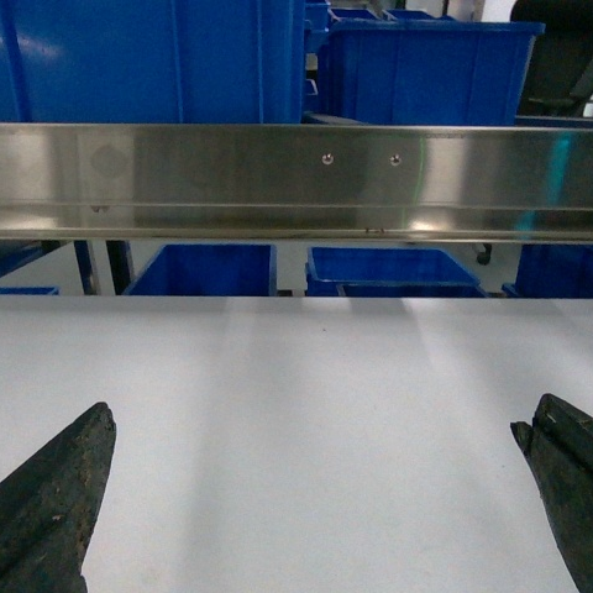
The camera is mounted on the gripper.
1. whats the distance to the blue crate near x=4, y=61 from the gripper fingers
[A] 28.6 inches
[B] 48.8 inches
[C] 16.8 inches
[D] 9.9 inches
[C]
